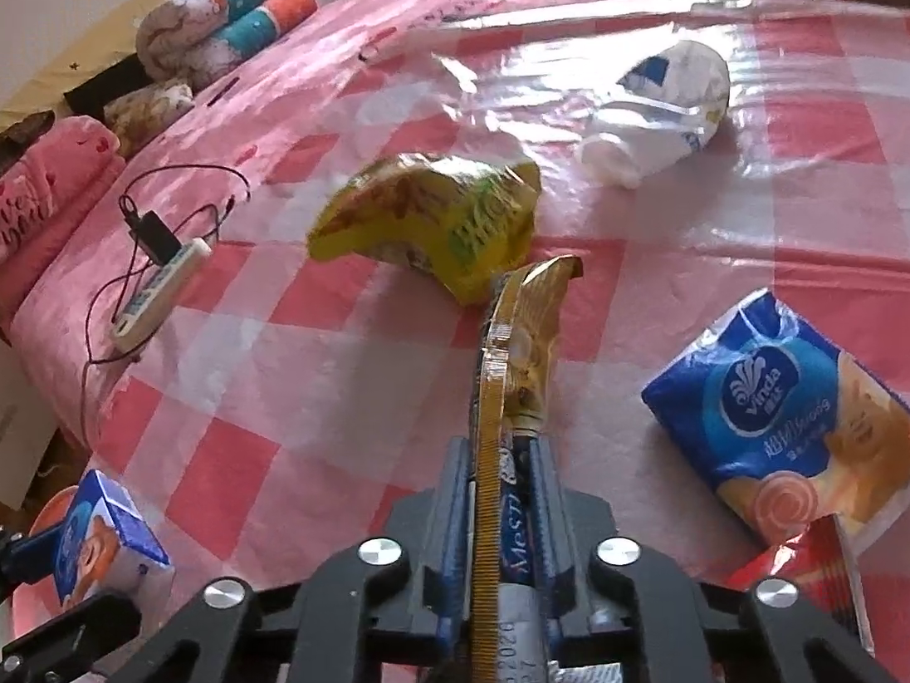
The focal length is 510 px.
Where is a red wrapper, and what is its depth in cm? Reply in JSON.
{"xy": [810, 572], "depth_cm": 9.0}
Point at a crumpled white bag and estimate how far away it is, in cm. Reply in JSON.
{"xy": [660, 115], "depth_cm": 20.3}
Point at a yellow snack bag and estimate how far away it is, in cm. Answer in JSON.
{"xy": [437, 223], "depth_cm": 19.0}
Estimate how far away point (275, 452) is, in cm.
18.8
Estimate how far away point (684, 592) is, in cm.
6.6
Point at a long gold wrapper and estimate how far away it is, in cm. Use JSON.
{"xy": [516, 356], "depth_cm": 13.2}
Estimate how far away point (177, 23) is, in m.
1.316
